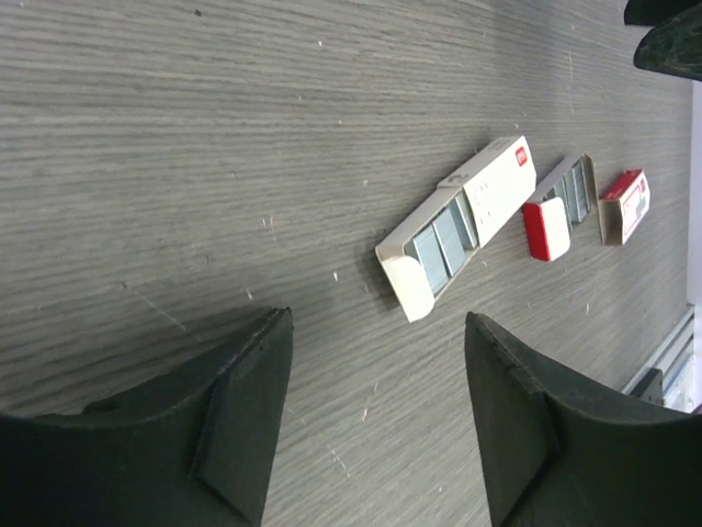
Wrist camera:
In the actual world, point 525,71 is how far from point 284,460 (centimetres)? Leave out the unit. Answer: 22.9
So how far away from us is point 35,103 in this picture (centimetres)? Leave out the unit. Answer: 10.7
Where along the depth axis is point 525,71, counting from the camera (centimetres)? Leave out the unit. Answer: 25.5
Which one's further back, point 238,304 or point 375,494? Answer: point 375,494
